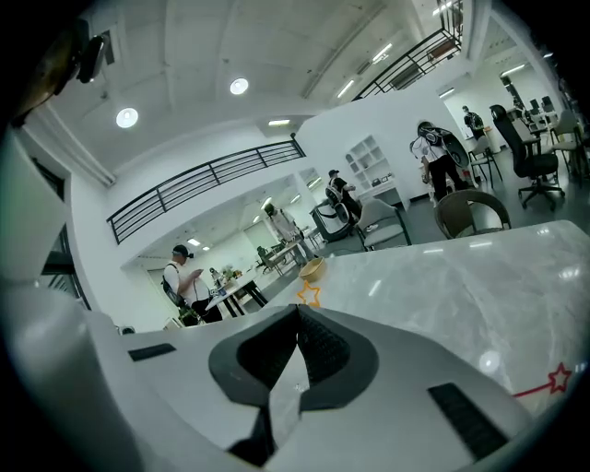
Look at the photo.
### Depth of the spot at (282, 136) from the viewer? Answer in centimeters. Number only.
532.3

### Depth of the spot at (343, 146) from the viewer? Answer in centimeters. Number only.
323.6

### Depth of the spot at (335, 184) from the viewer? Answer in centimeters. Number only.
277.4

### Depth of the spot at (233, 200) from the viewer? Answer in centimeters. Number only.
345.7

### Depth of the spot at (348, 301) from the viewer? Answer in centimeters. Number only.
41.8

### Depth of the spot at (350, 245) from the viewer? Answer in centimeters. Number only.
287.3

